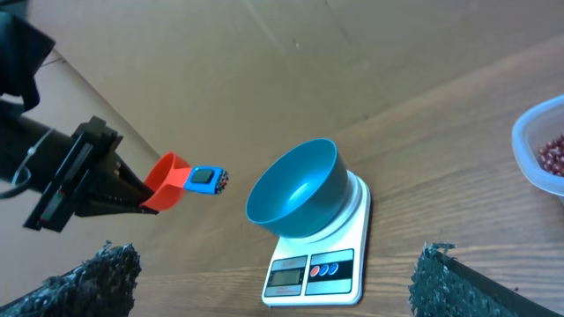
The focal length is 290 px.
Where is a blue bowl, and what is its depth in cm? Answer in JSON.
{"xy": [315, 192], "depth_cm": 35.1}
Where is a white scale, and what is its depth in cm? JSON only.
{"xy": [314, 276], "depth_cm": 36.6}
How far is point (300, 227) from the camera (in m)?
0.372
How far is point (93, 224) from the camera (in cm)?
89.2
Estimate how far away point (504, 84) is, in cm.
43.6
